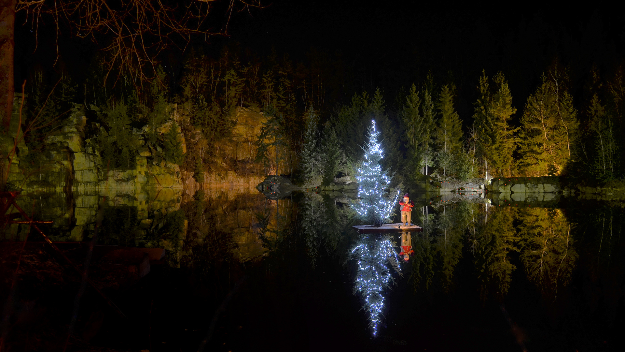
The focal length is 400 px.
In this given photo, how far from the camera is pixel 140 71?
4762mm

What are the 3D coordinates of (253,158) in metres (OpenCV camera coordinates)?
(-8.91, -2.63, 60.97)

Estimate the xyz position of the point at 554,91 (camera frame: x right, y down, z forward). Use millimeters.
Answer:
(27433, -9538, 45812)

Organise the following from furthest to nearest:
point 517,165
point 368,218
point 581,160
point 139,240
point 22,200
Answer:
1. point 517,165
2. point 581,160
3. point 22,200
4. point 368,218
5. point 139,240

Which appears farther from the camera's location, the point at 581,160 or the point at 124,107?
the point at 124,107

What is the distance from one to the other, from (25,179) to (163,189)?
162 ft

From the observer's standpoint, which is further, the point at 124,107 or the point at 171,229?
the point at 124,107

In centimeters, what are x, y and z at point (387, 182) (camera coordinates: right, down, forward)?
(712, 57, 3850)

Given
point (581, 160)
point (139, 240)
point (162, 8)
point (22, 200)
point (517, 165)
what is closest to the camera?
point (162, 8)

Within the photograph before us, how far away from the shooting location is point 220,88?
64.8m

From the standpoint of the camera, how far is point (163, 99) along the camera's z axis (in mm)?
54812

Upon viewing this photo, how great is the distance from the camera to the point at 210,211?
2503cm

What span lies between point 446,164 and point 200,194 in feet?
97.4

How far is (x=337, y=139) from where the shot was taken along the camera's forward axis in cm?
5319

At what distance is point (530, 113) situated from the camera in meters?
46.1

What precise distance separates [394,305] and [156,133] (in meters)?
51.3

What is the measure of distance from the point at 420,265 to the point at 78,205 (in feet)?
95.8

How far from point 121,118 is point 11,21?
174ft

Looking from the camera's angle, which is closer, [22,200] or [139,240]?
[139,240]

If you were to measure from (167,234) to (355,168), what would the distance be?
3590 cm

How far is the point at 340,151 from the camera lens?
173 feet

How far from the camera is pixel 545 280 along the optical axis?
29.9 ft

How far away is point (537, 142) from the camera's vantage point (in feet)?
147
